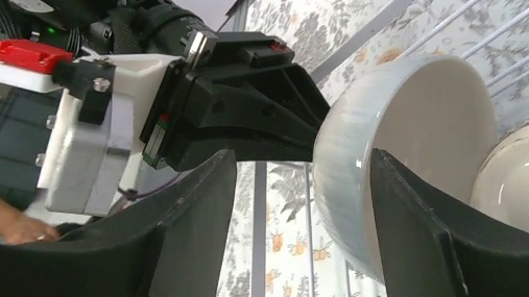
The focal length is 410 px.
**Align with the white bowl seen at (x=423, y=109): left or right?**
right

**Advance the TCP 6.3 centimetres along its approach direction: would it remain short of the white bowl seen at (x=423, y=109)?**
nope

